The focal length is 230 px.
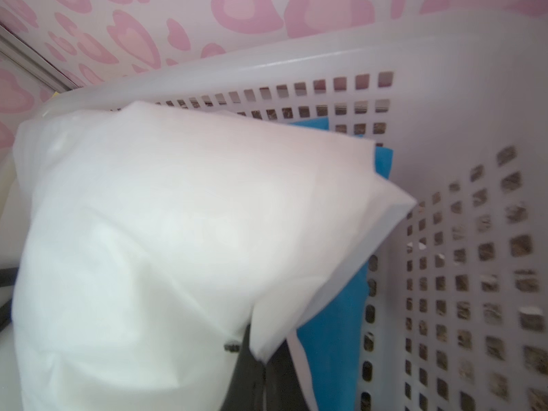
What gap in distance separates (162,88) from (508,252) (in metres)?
0.195

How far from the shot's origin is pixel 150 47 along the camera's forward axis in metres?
0.289

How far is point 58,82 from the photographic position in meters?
0.435

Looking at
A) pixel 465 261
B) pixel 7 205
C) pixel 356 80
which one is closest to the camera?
pixel 465 261

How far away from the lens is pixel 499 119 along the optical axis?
0.095 m

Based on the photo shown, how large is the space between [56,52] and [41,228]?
1.584 feet

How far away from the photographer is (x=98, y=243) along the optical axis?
0.078 metres

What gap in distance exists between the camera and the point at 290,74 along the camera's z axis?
0.415ft

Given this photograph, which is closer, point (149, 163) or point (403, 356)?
point (149, 163)

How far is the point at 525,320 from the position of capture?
0.076 meters

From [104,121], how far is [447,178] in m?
0.160

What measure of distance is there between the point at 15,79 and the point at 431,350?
2.258 ft

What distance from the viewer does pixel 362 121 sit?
0.456 ft

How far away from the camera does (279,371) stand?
6.8 cm

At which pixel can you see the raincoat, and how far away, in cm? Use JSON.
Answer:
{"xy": [162, 232], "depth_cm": 7.7}

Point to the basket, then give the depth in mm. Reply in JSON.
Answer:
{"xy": [465, 177], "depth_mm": 110}

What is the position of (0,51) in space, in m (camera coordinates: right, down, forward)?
(-0.474, -0.248, 0.361)

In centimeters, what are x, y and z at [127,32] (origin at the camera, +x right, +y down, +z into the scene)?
(-18.7, -20.5, 27.8)
